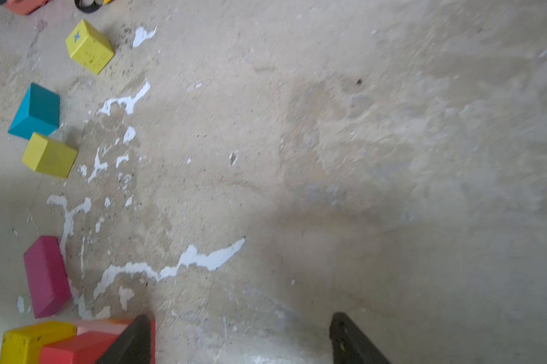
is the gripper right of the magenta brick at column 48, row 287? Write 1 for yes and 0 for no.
1

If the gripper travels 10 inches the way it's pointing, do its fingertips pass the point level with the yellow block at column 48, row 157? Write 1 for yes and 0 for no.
1

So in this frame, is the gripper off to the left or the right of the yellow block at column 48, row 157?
Right.

